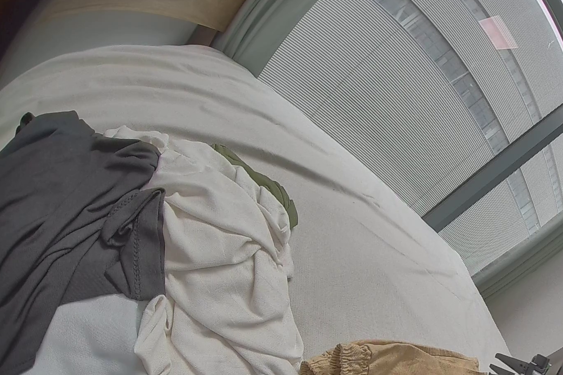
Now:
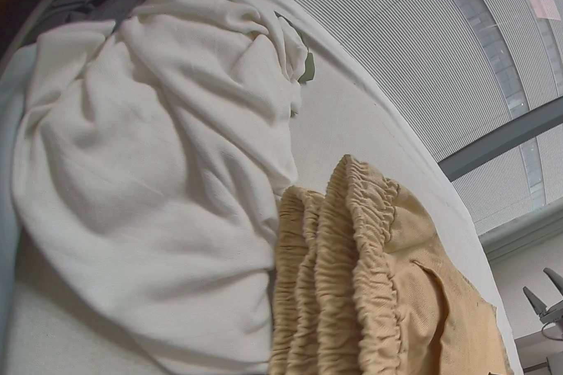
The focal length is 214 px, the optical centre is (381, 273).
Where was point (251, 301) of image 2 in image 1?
out of view
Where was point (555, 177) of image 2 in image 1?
[538, 204]
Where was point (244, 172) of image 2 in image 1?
[278, 367]
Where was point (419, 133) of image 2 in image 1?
[403, 191]
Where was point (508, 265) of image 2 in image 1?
[508, 296]
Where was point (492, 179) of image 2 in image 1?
[478, 219]
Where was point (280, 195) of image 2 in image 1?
[298, 366]
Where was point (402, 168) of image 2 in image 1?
[382, 264]
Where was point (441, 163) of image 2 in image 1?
[431, 212]
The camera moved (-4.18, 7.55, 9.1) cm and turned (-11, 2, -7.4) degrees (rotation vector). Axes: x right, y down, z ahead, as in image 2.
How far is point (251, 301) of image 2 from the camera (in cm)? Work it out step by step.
Match in image 1: out of view, so can't triangulate
Estimated depth ~ 7.1 cm
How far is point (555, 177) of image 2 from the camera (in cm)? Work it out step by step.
Match in image 1: (538, 204)
Lens distortion: too large to triangulate
Estimated depth ~ 125.3 cm
